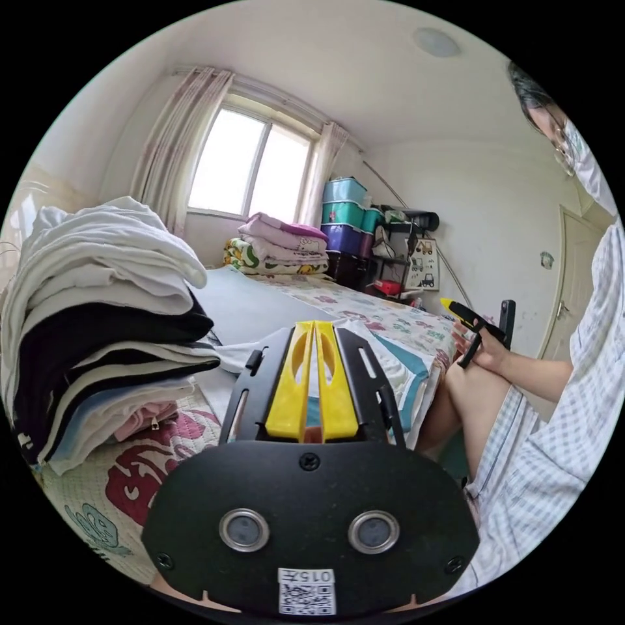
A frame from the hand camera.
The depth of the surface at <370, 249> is 2.75 meters.
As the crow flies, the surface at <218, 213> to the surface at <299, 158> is 1.86 meters.
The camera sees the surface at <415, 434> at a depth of 0.27 meters.
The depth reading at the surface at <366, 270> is 2.87 meters.
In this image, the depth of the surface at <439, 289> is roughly 2.41 meters.
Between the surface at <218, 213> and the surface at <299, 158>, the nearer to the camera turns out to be the surface at <218, 213>.
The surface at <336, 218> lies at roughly 2.50 meters from the camera.
